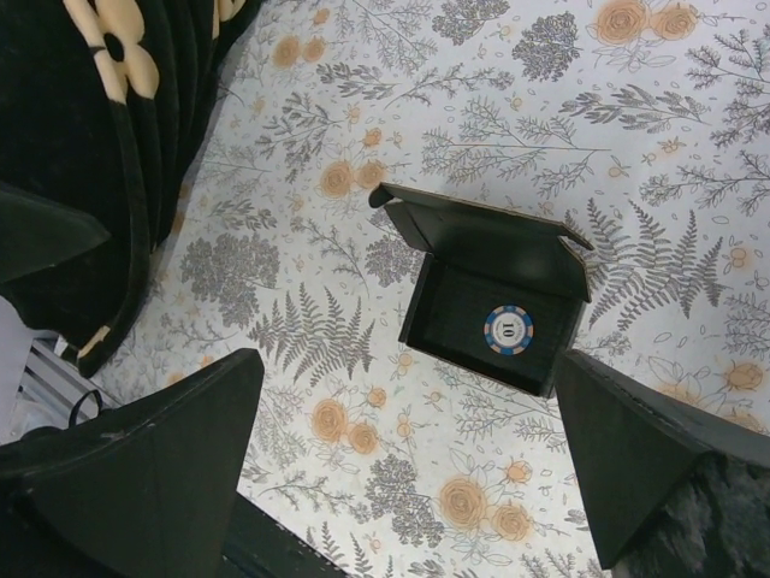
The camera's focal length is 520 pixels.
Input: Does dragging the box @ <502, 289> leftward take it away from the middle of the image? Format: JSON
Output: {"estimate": "no"}
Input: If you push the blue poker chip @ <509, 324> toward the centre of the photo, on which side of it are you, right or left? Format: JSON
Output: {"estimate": "right"}
